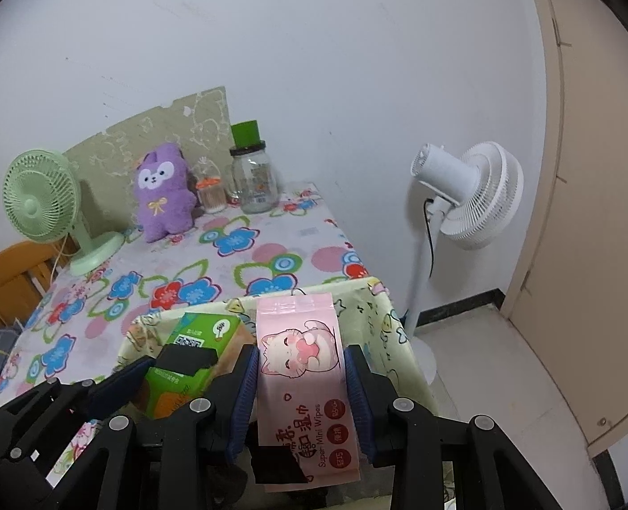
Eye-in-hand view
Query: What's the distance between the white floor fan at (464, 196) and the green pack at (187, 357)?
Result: Approx. 64.5 cm
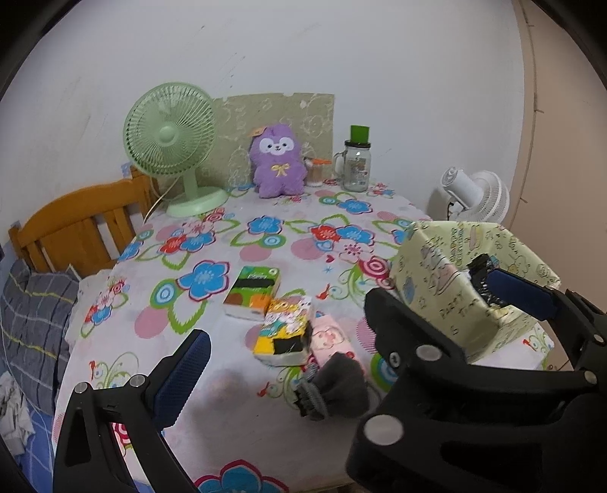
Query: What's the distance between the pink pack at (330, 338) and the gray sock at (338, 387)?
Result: Approx. 7.6 cm
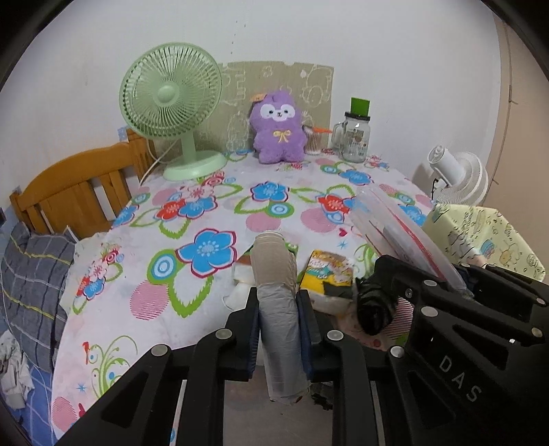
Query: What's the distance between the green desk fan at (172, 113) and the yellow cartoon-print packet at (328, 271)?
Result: Approx. 39.3 cm
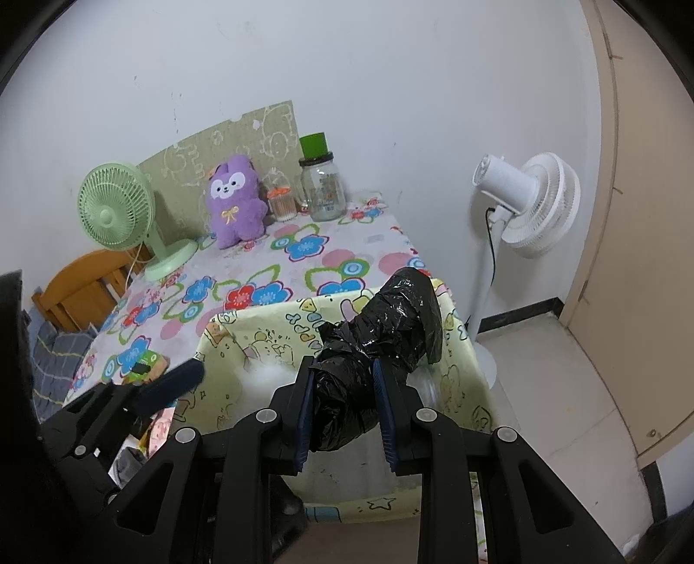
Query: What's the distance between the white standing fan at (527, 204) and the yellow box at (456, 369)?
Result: Approx. 56.9 cm
